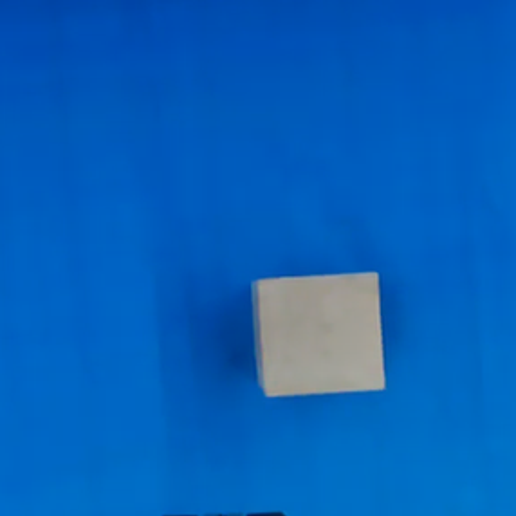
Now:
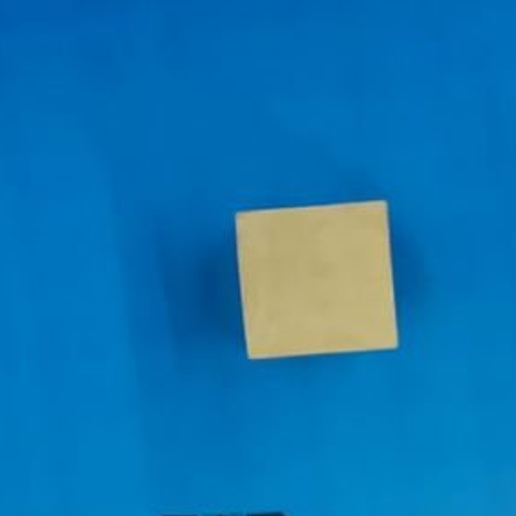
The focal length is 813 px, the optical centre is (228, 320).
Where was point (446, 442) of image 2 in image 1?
[411, 421]
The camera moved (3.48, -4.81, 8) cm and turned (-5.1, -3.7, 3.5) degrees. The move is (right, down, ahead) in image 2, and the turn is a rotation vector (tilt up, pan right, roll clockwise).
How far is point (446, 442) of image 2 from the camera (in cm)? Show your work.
Same point in image 1: (411, 421)
Lens distortion: small
Corrected for the turn = (411, 421) rotated by (5.1, 3.7, -3.5) degrees = (469, 336)
Disparity in y = 336 − 442 = -106 px
Pixels from centre = 336 − 320 = 16 px
Depth = (focal length × move down − pixels from centre × move ahead) ÷ disparity = (813 × (-4.81) − 16 × 8) ÷ (-106) = (-3910.53 − 128) ÷ (-106) = -4038.53 ÷ (-106) = 38.1 cm
